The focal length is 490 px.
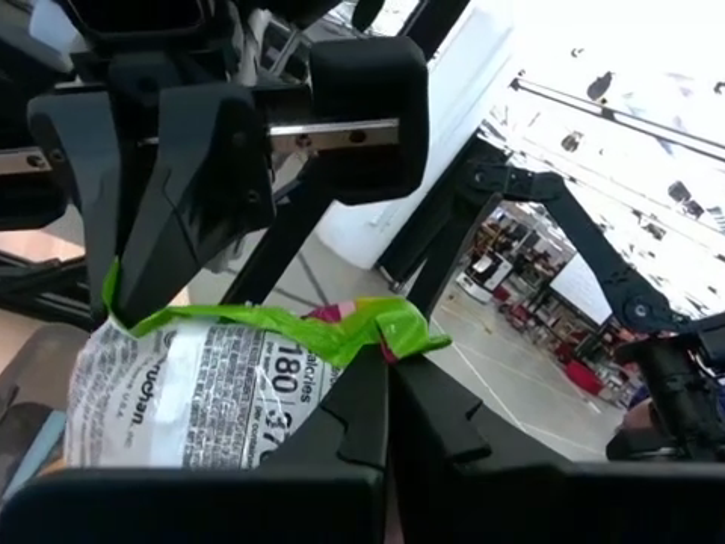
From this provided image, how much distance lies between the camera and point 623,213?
423.1cm

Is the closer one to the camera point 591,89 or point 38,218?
point 38,218

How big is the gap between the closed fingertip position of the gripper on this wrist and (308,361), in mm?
16

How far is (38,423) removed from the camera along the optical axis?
377 millimetres

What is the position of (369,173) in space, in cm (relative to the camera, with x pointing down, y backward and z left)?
(-3.9, -19.4, -0.2)

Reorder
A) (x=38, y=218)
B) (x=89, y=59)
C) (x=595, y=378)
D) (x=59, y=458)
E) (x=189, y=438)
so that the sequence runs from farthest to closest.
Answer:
(x=595, y=378)
(x=59, y=458)
(x=38, y=218)
(x=89, y=59)
(x=189, y=438)

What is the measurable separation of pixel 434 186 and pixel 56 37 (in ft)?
11.920

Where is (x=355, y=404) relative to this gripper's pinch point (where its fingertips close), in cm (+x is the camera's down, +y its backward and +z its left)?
(0.0, 3.5, 0.5)

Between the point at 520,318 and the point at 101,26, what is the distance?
5314mm

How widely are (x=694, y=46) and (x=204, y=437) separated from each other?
4.601m

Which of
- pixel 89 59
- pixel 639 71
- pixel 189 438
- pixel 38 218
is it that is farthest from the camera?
pixel 639 71

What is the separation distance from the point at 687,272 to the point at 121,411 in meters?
4.744

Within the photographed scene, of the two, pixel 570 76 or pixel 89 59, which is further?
pixel 570 76

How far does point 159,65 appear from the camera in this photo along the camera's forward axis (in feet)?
0.541

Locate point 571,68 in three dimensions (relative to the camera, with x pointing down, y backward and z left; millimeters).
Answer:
(-1713, -4212, -1758)

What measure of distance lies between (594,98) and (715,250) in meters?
1.514

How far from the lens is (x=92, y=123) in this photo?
0.484ft

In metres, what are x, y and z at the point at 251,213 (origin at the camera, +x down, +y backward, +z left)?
(-0.021, -0.179, 0.041)

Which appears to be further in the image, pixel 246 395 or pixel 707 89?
pixel 707 89

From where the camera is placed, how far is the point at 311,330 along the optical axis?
113 millimetres

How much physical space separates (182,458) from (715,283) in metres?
4.742

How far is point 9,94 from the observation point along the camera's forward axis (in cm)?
16.6

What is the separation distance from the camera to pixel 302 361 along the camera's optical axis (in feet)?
0.361

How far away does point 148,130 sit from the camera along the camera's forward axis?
17.0cm

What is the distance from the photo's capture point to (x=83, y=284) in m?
0.532

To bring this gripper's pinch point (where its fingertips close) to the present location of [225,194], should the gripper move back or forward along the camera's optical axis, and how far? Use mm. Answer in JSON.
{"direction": "forward", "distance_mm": 59}

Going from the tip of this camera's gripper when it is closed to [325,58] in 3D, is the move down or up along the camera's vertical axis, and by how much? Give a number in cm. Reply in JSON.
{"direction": "up", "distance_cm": 8.9}
